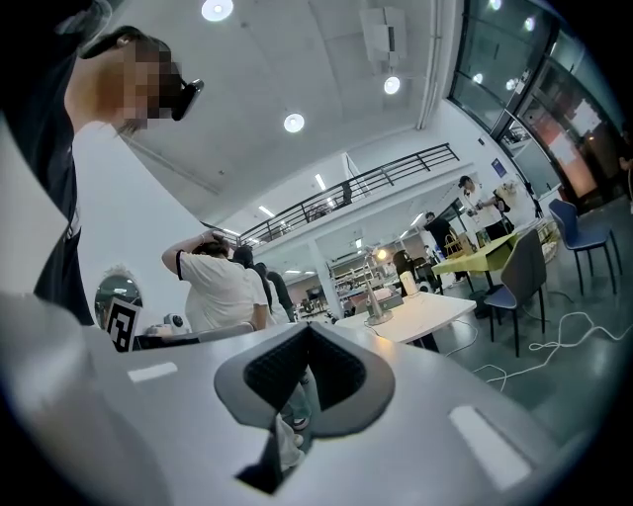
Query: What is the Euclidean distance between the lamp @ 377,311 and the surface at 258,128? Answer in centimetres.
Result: approx. 525.5 cm
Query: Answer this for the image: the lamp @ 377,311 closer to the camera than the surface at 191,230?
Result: yes
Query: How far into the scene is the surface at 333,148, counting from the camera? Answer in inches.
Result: approx. 167.8 in
